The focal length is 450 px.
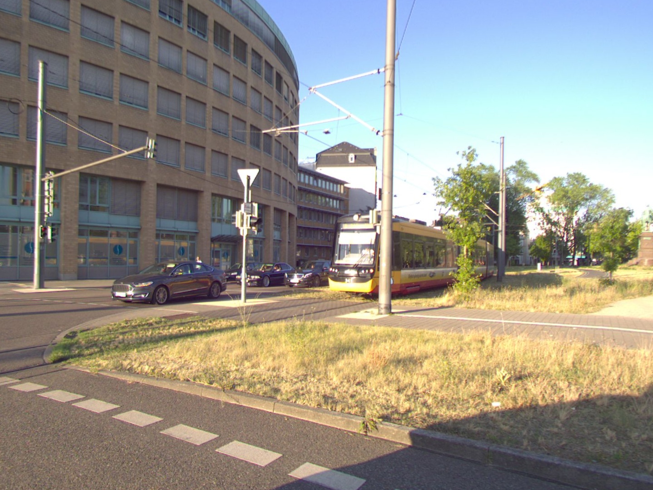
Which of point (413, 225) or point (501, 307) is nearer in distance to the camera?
point (501, 307)

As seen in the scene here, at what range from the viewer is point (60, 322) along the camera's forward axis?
959 cm

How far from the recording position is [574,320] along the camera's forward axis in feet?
35.5

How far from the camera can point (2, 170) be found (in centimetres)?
2687

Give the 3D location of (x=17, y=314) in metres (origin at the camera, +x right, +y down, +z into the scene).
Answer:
(-7.75, 1.70, 10.78)

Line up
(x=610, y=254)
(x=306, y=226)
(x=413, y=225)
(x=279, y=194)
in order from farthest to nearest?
(x=306, y=226) → (x=279, y=194) → (x=610, y=254) → (x=413, y=225)

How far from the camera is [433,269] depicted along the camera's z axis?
2299 centimetres

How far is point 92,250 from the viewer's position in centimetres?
2924

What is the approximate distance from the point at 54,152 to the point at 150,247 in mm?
8597

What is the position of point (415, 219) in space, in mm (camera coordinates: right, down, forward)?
(4288, -1195, 22553)

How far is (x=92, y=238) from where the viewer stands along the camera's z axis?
95.7ft

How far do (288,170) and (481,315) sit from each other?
42.8 meters

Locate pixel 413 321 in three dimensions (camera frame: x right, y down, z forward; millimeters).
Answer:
(2000, 1713, 10673)

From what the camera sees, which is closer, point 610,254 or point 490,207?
point 490,207

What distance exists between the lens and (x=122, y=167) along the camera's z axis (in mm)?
30069

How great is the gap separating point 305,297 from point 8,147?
20391 millimetres

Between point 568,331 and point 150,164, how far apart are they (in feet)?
96.7

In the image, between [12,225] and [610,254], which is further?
[610,254]

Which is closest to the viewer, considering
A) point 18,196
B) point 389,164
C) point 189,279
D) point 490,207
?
point 389,164

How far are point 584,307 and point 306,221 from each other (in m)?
65.6

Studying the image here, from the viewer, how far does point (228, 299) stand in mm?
16683

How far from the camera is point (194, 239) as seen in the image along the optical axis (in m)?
37.0

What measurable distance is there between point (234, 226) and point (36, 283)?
21.0 meters
